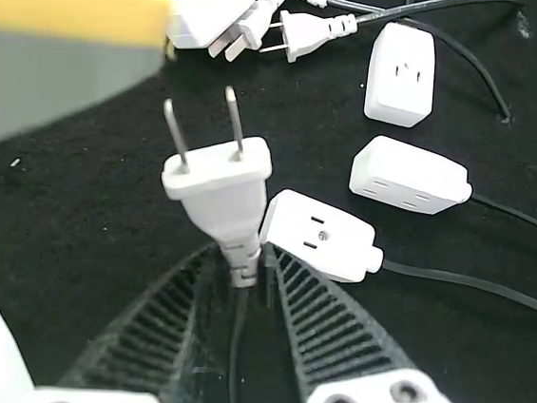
Reading the picture upward from its lower edge, which comes last, the larger white adapter block seen at 403,59 or the white two-prong plug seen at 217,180?
the larger white adapter block
In a frame centered on the white two-prong plug with image x pointing right, is the x coordinate of the larger white adapter block seen at 403,59 negative or positive?
positive
Copying the photo's arrangement of the white two-prong plug and the larger white adapter block seen at 403,59 onto a shelf, which side would the larger white adapter block seen at 403,59 occupy, right or left?
right
Suppose a cable pulls the larger white adapter block seen at 403,59 and the white two-prong plug toward the lens at the same speed. Does the white two-prong plug arrive first?
yes
Which of the white two-prong plug or the larger white adapter block seen at 403,59 leaves more empty space between itself and the bottom of the image?
the larger white adapter block
